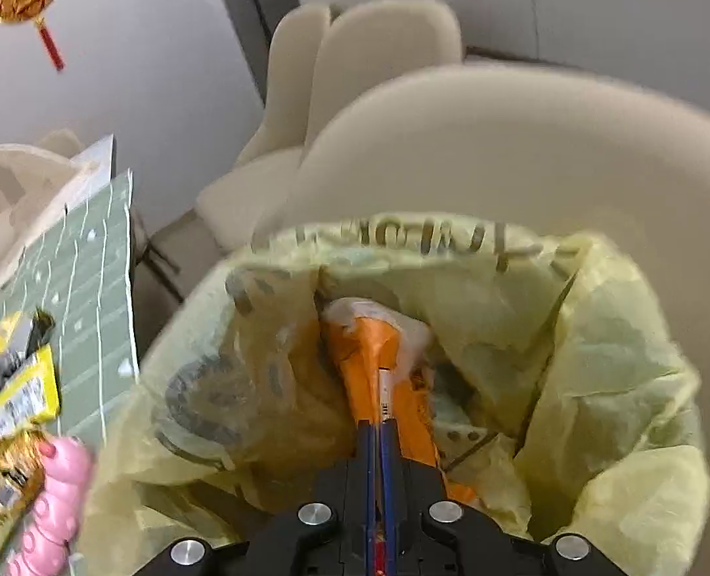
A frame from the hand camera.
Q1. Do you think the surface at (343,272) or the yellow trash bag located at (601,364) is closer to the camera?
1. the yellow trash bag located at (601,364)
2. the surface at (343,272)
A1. 1

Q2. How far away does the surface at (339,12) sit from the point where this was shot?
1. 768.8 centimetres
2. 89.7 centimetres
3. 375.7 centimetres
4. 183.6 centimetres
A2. 2

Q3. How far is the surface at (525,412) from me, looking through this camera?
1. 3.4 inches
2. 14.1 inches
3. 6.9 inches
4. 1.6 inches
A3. 3

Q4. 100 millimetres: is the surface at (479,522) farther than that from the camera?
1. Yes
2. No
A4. 2

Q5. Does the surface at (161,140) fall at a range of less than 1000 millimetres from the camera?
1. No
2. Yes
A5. 1

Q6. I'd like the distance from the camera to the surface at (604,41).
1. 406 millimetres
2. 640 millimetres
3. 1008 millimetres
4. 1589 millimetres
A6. 1

